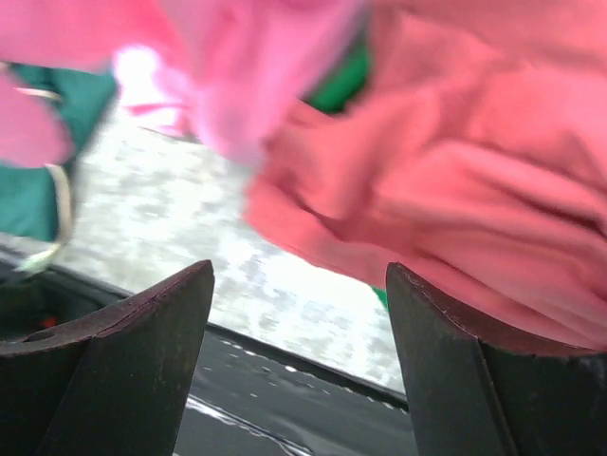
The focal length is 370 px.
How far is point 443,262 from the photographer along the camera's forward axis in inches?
7.04

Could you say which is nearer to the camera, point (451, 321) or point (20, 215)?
point (451, 321)

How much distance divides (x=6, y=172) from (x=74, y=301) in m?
0.16

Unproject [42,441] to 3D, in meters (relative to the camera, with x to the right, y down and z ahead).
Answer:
(-0.045, 0.036, 0.062)

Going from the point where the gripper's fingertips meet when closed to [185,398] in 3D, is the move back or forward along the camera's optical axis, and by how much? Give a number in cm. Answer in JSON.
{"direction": "back", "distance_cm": 2.9}

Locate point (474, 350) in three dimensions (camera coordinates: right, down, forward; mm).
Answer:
(31, 23, 69)

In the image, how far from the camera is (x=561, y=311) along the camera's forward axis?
146 mm

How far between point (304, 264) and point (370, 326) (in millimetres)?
69

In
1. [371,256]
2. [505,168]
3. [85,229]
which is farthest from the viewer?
[85,229]

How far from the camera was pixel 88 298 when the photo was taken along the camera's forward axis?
386mm

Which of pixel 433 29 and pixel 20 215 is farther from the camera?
pixel 20 215

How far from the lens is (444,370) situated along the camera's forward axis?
3.33 inches

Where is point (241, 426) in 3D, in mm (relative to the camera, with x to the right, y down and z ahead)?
(-60, 171, 317)

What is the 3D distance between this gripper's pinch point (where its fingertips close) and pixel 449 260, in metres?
0.07

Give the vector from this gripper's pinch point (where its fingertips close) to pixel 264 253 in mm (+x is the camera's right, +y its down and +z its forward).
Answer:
(-34, 4, 162)

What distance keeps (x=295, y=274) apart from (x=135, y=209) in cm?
18.2

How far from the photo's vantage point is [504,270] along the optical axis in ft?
0.51

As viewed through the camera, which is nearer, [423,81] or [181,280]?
[181,280]

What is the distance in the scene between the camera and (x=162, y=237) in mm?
352

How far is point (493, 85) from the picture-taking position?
6.77 inches

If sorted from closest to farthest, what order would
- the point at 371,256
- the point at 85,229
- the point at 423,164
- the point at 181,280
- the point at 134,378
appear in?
the point at 134,378 < the point at 181,280 < the point at 423,164 < the point at 371,256 < the point at 85,229

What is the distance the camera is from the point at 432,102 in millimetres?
180

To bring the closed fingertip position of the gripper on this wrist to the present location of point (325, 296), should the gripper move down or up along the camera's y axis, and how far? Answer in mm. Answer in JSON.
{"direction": "down", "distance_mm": 36}

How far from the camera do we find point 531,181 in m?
0.15

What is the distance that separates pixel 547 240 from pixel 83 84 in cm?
41.9

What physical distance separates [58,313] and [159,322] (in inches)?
15.02
